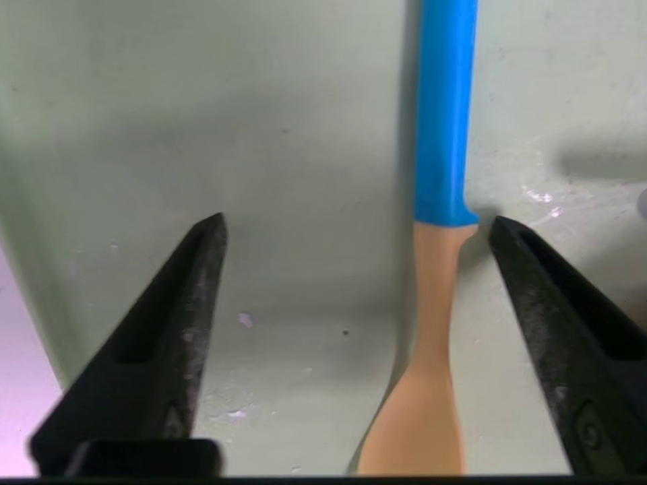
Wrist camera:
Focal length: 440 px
- range the surface at (430,453) to the surface at (608,326): 8.0 cm.
- range the blue handle located at (444,120) to the surface at (501,181): 2.6 cm.
- range the surface at (596,93) to the surface at (86,228): 14.9 cm.
- range the surface at (183,230) to the surface at (568,302): 10.1 cm.
- range to the blue handle located at (444,120): 11.0 cm.
- which farther the surface at (608,326) vs the surface at (183,230): The surface at (183,230).
- shallower of the surface at (596,93) and the surface at (430,453): The surface at (596,93).
- the surface at (86,228) depth from viewpoint: 13.0 cm.
